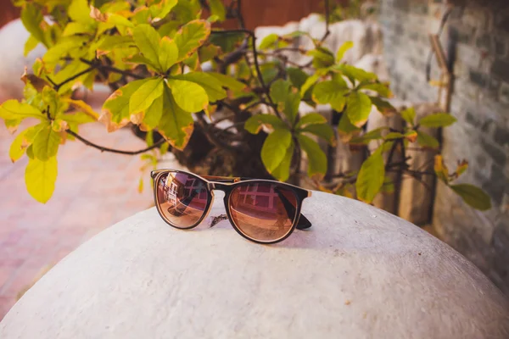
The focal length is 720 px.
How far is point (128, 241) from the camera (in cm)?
64.3
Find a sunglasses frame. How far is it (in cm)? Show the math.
Location: (228, 189)
Endpoints: (153, 186), (310, 223)
Span in pixels = √((310 - 153)² + (223 - 186)²) = 161 px
Actual span ≈ 14.4 cm
Distance = focal length × actual span / span in pixels = 720 × 14.4 / 161 = 64.4 cm
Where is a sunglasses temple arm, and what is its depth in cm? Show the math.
Location: (292, 211)
Endpoints: (275, 190), (306, 228)
Span in pixels = √((306 - 275)² + (228 - 190)²) = 49 px
Actual span ≈ 4.4 cm
Distance = focal length × actual span / span in pixels = 720 × 4.4 / 49 = 64.7 cm
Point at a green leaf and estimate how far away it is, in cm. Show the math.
Location: (175, 122)
Endpoints: (165, 88), (182, 148)
Span in pixels = √((182 - 165)² + (148 - 88)²) = 62 px
Actual span ≈ 6.1 cm
Distance = focal length × actual span / span in pixels = 720 × 6.1 / 62 = 70.8 cm
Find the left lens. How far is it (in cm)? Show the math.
Location: (263, 210)
Endpoints: (230, 201), (295, 219)
Span in pixels = √((295 - 230)² + (219 - 201)²) = 67 px
Actual span ≈ 5.9 cm
Distance = focal length × actual span / span in pixels = 720 × 5.9 / 67 = 63.4 cm
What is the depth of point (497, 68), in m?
1.11
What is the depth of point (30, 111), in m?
0.75
